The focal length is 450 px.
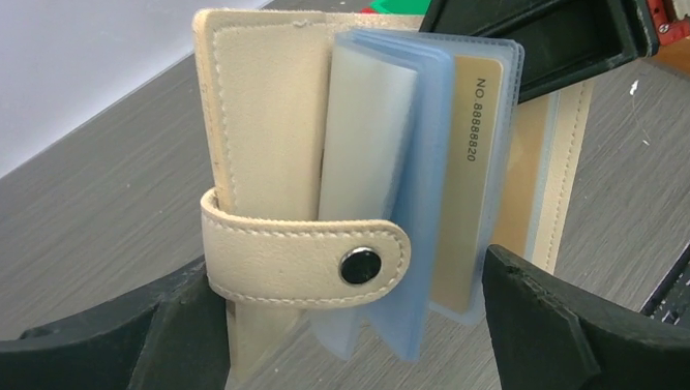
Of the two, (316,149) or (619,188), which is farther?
(619,188)

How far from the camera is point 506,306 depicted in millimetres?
119

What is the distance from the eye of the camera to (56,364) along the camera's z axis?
2.40 inches

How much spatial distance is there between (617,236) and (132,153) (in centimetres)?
61.2

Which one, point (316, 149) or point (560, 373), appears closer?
point (560, 373)

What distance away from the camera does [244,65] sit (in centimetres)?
10.1

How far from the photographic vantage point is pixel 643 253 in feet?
1.439

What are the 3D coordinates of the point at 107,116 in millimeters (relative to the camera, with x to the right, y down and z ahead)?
(-351, -116, 679)

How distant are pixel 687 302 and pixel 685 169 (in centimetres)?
16.3

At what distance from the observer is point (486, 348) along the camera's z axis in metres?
0.417

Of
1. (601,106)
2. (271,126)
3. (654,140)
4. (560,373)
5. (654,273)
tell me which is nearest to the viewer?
(560,373)

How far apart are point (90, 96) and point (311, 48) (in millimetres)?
681

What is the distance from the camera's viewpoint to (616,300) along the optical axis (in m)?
0.419

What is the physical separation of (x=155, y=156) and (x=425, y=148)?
576 mm

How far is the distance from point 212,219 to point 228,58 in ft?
0.115

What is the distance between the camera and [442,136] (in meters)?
0.116

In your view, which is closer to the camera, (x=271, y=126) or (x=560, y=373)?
(x=560, y=373)

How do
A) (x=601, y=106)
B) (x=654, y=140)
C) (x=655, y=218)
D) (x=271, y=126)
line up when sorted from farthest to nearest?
(x=601, y=106)
(x=654, y=140)
(x=655, y=218)
(x=271, y=126)

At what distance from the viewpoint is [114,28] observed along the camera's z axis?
65.3cm

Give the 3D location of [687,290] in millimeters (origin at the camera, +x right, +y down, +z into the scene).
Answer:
(333, 93, 412)

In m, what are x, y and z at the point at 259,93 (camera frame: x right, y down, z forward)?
(-0.020, -0.024, 0.106)

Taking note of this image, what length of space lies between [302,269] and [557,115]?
10.2cm

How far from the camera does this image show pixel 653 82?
0.552 m
